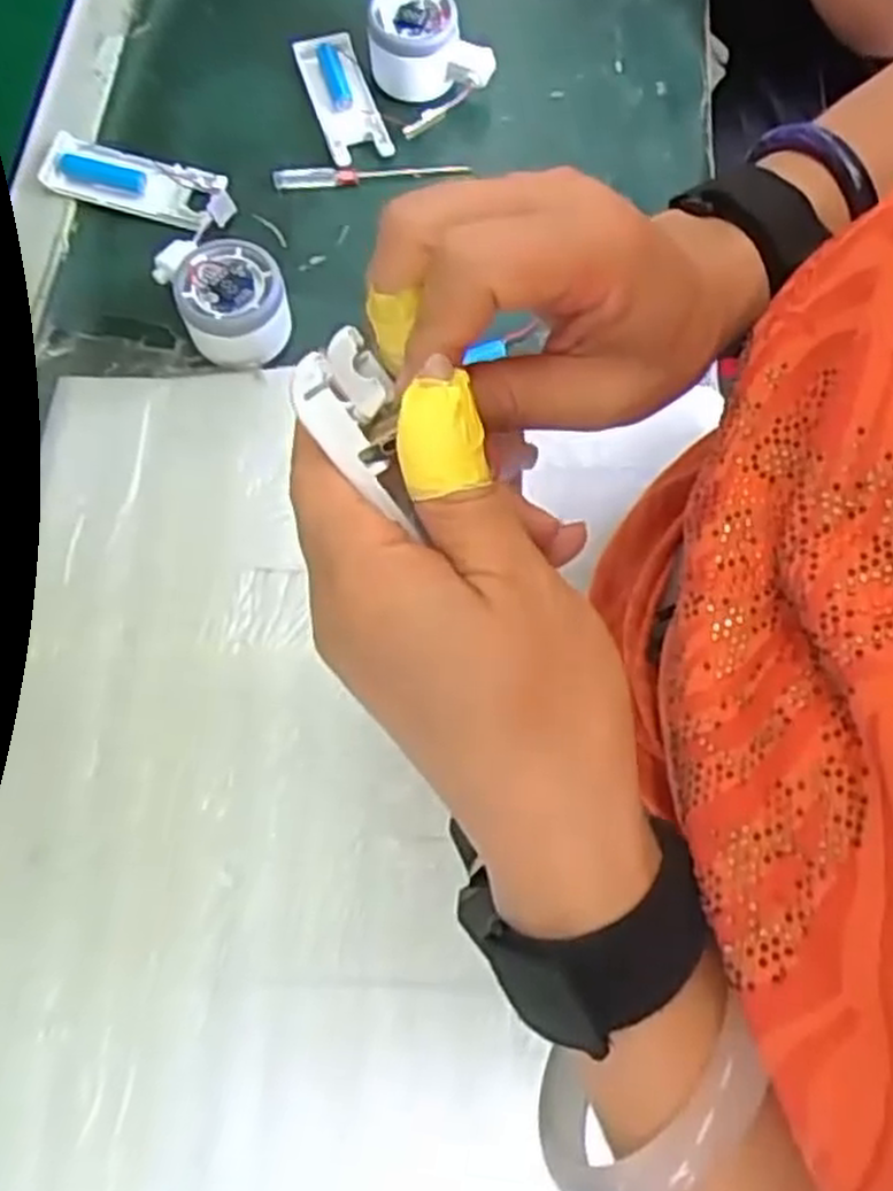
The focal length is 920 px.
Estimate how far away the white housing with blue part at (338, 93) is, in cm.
61.5
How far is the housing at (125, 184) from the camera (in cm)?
57.5
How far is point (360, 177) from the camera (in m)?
0.60
